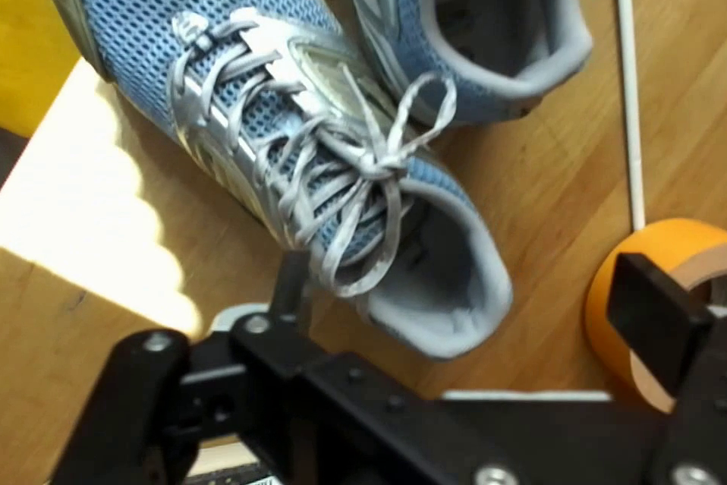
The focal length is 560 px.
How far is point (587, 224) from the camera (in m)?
0.366
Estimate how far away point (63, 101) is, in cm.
28.9
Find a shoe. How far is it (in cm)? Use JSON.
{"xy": [202, 24], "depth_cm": 23.7}
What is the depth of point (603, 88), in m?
0.343
